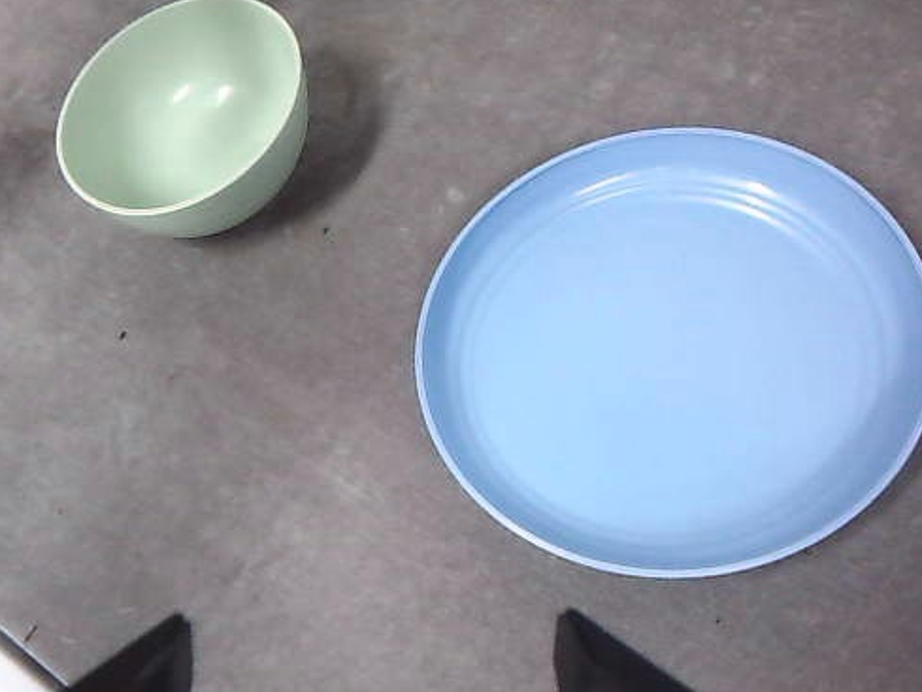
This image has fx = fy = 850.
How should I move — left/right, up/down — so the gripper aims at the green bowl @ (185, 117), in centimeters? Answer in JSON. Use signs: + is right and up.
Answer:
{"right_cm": -11, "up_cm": 7}
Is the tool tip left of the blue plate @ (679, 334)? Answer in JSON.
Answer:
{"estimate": true}
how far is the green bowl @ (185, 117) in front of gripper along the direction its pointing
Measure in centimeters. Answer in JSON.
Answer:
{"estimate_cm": 42}
